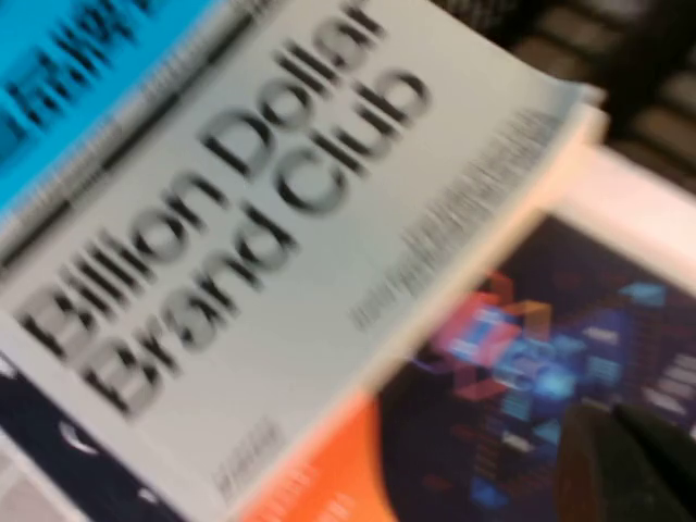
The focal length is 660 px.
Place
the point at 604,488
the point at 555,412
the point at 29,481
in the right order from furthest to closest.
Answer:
the point at 29,481, the point at 555,412, the point at 604,488

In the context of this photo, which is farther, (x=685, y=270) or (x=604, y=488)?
(x=685, y=270)

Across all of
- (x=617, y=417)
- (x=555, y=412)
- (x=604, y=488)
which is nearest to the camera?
(x=604, y=488)

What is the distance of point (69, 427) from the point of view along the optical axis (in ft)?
0.768

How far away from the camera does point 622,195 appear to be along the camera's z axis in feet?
0.761

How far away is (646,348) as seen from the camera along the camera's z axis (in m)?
0.201

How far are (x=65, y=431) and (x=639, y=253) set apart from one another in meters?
0.203

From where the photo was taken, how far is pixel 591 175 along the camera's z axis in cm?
23.7

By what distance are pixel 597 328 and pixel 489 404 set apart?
0.040 metres

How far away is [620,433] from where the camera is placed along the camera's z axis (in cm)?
10.2

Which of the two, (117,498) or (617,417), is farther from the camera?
(117,498)

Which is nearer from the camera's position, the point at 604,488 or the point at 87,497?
the point at 604,488

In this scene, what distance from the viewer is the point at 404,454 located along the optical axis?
0.682 ft

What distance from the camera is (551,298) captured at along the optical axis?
0.692 feet

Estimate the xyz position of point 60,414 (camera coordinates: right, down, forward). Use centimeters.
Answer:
(-10.1, 5.0, 23.6)

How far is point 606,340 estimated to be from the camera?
204 mm

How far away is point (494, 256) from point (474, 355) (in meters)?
0.034

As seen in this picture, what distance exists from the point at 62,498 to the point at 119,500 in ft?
0.077

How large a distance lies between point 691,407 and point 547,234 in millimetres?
66

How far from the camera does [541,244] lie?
8.50 inches

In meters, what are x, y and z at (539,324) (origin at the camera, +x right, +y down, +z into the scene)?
(0.061, 0.016, 0.210)

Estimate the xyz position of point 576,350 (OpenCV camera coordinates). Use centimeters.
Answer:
(7.1, 2.3, 20.5)

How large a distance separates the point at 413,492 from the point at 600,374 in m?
0.067
